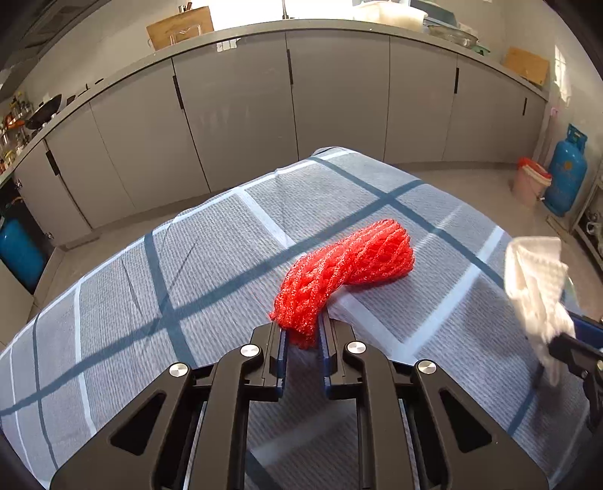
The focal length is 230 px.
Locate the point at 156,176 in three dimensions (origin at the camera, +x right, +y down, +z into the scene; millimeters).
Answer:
(-644, -319, 881)

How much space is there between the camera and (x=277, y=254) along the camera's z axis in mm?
173

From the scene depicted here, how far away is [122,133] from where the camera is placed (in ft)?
2.251

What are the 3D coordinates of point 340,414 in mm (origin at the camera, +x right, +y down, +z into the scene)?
(22, 86, 96)

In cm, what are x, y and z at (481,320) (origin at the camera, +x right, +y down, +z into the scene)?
(12.6, 5.1, 11.8)

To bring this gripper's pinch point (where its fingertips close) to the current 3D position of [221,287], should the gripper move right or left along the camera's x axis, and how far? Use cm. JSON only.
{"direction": "left", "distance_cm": 5.3}

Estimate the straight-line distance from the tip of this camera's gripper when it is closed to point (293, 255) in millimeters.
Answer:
50

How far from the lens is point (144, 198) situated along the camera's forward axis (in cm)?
93.7

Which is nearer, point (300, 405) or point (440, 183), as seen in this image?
point (300, 405)

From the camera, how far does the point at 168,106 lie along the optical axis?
0.680m

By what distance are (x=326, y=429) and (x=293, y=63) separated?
965 millimetres

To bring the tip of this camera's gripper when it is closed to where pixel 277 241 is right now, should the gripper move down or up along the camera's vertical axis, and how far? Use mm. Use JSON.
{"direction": "up", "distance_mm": 40}

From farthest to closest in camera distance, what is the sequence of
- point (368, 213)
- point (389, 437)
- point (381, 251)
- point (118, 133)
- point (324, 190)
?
1. point (118, 133)
2. point (324, 190)
3. point (368, 213)
4. point (381, 251)
5. point (389, 437)

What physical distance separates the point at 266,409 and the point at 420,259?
0.475 ft

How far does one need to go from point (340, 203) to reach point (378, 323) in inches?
4.64

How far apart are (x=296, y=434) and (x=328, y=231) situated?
0.146m

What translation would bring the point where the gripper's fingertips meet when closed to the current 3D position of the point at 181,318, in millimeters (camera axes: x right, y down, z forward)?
(-78, 13, 7)

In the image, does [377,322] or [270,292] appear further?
[270,292]

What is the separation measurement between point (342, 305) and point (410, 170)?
1225mm

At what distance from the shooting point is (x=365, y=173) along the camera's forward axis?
0.241 metres

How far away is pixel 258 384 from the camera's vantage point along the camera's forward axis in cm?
6.3

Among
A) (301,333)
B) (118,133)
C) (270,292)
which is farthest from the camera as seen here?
(118,133)

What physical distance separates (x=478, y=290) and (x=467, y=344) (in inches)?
1.82

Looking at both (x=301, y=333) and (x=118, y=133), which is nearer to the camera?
(x=301, y=333)

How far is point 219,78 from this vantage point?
0.657 metres

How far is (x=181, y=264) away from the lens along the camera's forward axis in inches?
6.66

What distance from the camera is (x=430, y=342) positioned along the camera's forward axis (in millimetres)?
117
